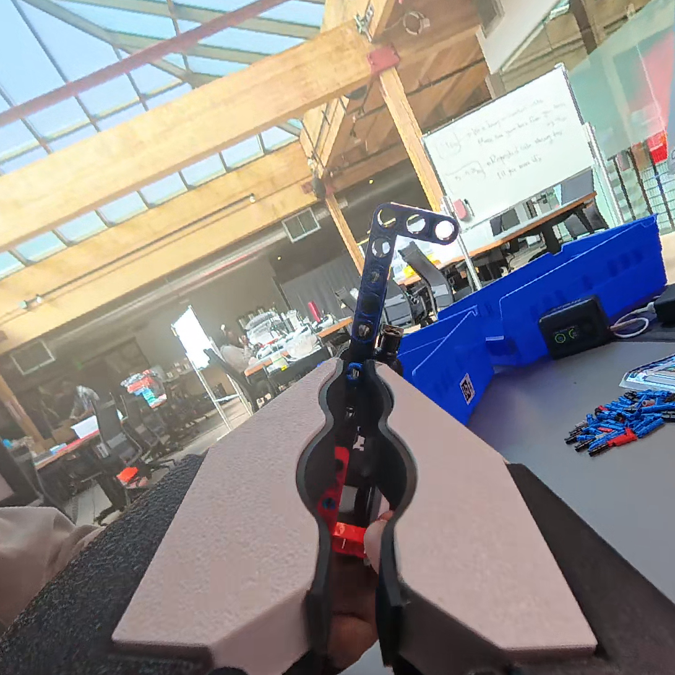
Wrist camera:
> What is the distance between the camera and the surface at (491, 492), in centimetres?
8.3 centimetres
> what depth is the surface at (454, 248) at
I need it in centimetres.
451.4 centimetres
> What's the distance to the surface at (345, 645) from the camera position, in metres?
0.204 metres
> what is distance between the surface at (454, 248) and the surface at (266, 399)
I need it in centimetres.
220.6 centimetres
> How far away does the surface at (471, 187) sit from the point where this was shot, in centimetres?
315.6 centimetres
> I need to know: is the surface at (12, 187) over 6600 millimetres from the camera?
no
